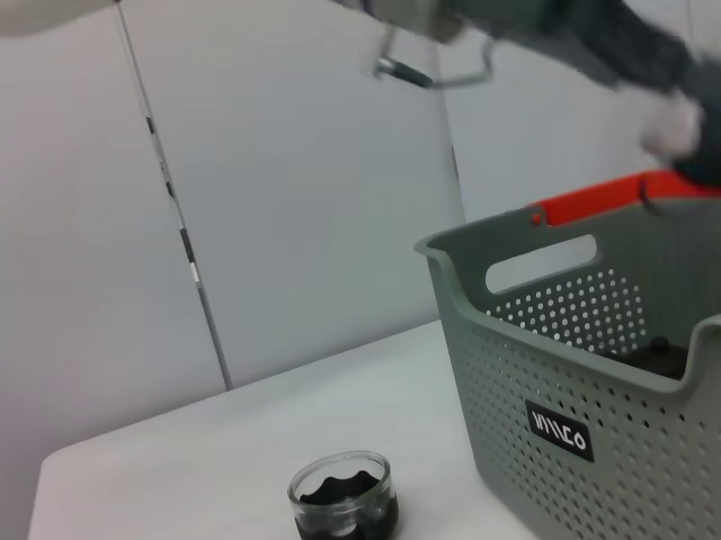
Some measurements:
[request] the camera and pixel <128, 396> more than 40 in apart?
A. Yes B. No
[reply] B
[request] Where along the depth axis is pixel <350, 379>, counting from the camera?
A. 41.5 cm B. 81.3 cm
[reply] B
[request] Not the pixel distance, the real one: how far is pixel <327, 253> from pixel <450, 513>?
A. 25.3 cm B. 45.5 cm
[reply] B
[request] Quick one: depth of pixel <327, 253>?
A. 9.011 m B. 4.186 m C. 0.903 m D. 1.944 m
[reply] C
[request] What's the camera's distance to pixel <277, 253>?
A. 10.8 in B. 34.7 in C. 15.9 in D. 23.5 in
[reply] B
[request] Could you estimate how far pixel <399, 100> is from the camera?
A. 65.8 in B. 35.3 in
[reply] B
